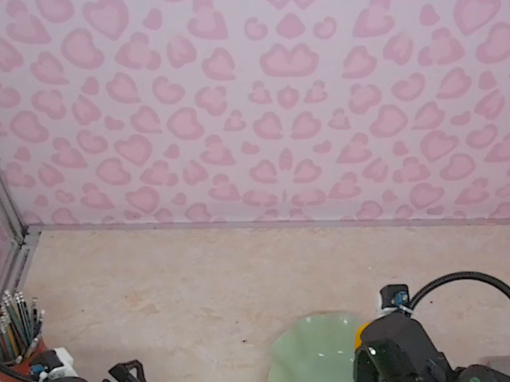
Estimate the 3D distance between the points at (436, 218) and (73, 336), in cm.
81.3
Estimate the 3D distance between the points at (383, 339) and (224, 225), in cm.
71.2
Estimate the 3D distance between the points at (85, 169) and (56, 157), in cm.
5.8
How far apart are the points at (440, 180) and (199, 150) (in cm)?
51.0
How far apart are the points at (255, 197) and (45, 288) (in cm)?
47.6
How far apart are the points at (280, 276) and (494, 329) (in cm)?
42.2
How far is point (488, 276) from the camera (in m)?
0.657
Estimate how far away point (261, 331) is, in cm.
106.2
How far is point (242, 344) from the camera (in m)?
1.044
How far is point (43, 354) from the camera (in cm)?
74.6
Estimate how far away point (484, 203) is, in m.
1.233
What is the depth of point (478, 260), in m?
1.194
